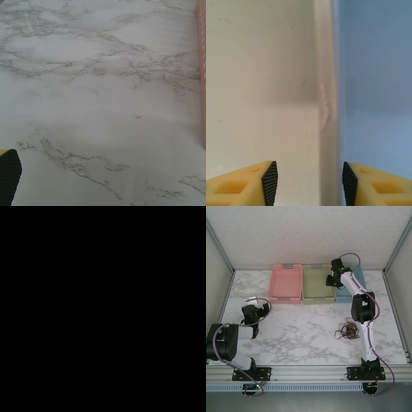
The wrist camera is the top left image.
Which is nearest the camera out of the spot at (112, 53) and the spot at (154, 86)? the spot at (154, 86)
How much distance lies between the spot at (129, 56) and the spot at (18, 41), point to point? 14.5 centimetres
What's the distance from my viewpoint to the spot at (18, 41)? 26.6 centimetres
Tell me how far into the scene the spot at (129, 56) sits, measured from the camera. 24.3 centimetres
